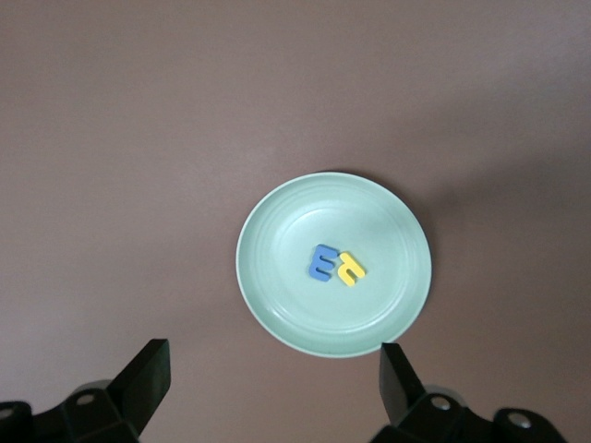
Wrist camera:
The camera depth at the plate @ (x=277, y=313) is 40.2 cm.
The spot at (x=150, y=390) is at a depth of 13.0 cm.
The depth of the spot at (x=181, y=422) is 47.8 cm.
The straight-line distance between the spot at (x=380, y=236) and the plate @ (x=277, y=313) is 14.3 cm.
